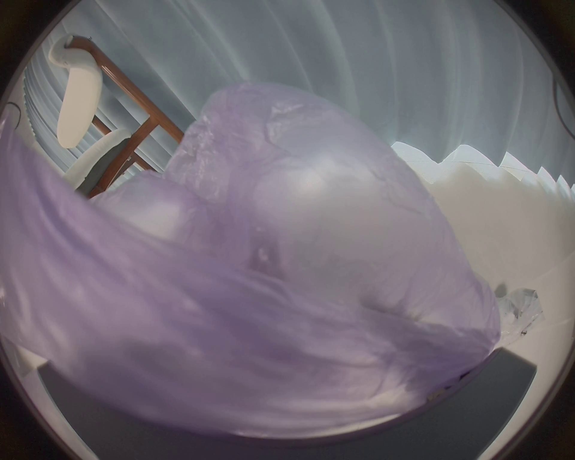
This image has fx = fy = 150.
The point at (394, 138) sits 345 millimeters from the camera.
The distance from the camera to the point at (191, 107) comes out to 306 millimeters.
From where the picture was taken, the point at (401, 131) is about 318 millimeters away.
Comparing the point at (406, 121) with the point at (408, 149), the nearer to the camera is the point at (406, 121).
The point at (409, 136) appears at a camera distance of 307 millimeters.
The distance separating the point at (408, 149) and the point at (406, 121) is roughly 82 millimeters.
